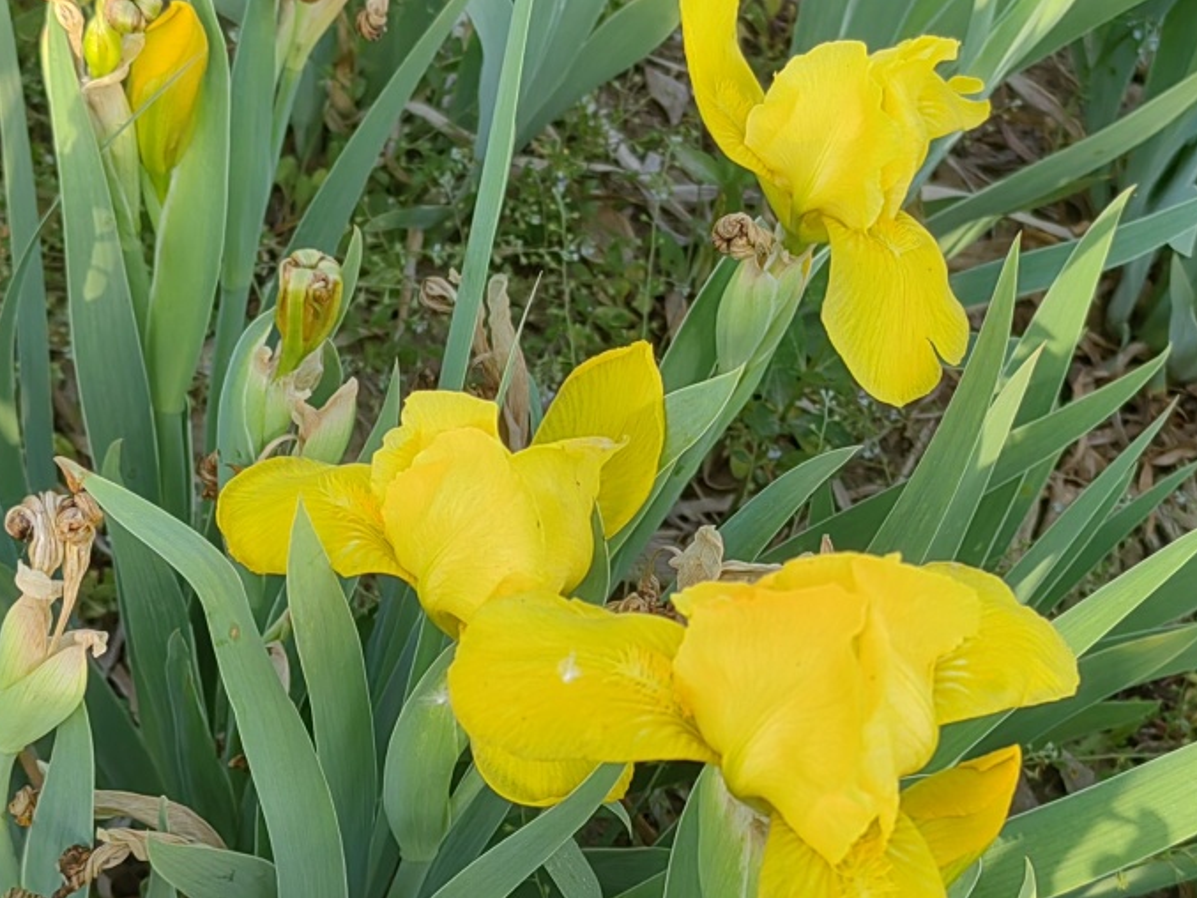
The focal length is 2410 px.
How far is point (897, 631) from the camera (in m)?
0.35
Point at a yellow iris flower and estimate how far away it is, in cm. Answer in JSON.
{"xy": [798, 761], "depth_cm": 34.9}
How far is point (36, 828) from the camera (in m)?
0.46
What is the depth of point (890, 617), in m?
0.35
